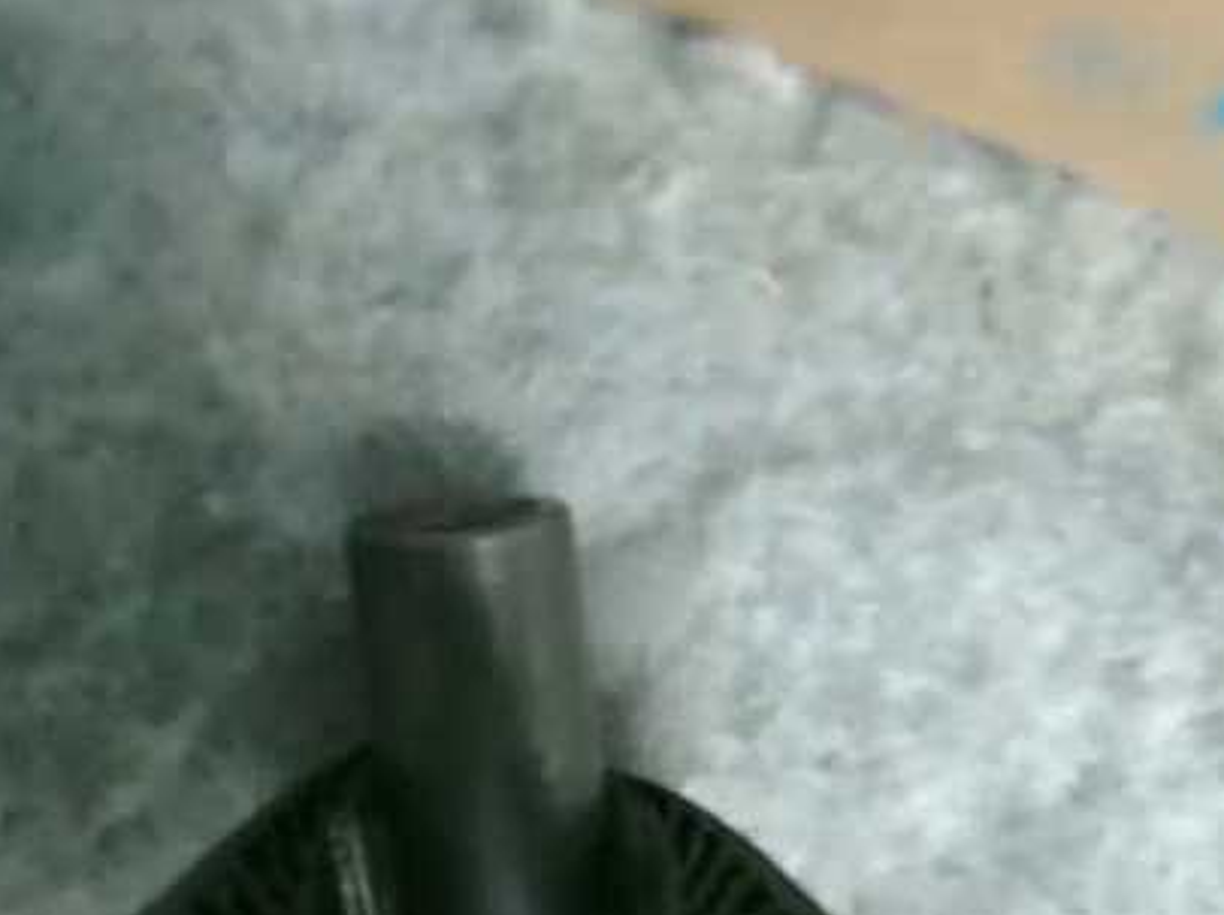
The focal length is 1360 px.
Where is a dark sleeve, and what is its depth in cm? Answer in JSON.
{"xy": [463, 687], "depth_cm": 10.4}
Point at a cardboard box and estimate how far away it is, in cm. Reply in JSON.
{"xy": [1086, 34], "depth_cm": 9.6}
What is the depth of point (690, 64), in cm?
12.1
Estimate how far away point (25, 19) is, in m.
0.118
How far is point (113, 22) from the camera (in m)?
0.119
